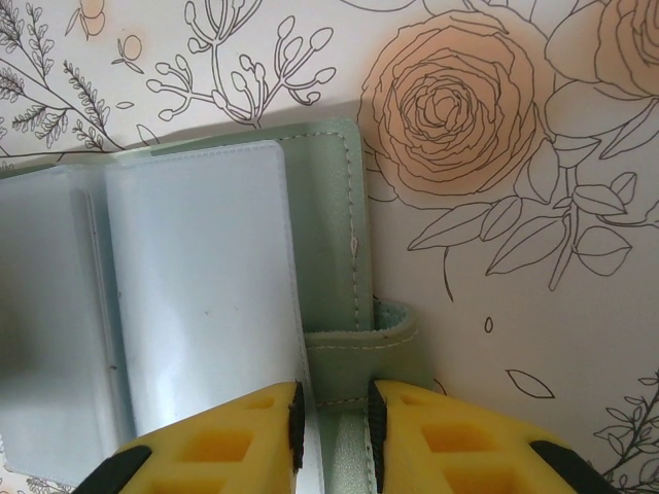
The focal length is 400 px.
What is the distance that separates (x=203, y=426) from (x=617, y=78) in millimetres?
98

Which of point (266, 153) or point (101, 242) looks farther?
point (101, 242)

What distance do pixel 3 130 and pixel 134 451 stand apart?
132 mm

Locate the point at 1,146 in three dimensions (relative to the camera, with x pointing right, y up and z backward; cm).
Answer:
(-11.4, 3.5, -13.7)

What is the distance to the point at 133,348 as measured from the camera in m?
0.113

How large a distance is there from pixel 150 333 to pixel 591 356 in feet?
0.349

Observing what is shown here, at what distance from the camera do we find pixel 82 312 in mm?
115

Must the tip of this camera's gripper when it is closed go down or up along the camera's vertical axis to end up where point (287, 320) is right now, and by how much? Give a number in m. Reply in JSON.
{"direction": "up", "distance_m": 0.019}

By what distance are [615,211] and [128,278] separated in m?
0.117

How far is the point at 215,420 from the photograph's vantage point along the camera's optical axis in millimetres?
71

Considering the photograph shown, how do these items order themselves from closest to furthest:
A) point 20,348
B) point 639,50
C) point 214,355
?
point 639,50, point 214,355, point 20,348

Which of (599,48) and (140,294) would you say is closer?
(599,48)

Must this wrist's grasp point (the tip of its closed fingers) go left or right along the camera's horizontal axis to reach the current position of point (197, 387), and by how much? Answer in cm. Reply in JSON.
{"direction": "left", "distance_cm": 3.7}

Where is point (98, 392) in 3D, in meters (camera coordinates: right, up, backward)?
(-0.069, -0.043, -0.117)

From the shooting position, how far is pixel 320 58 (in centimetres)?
9.3

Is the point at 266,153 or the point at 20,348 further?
the point at 20,348

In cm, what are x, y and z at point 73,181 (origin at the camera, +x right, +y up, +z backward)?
(-7.2, 1.8, -11.1)

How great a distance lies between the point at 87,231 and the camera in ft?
0.368

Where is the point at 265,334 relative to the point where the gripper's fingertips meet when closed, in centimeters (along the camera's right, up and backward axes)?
(-1.7, 1.5, 0.0)

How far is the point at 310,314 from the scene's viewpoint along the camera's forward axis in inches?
3.64

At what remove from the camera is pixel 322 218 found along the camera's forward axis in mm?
89

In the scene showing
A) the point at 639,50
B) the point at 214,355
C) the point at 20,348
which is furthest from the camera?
the point at 20,348

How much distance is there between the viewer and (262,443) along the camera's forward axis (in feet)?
0.210

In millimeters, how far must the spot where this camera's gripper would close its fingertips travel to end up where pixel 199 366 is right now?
38

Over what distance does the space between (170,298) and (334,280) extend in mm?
46

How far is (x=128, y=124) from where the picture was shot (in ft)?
0.381
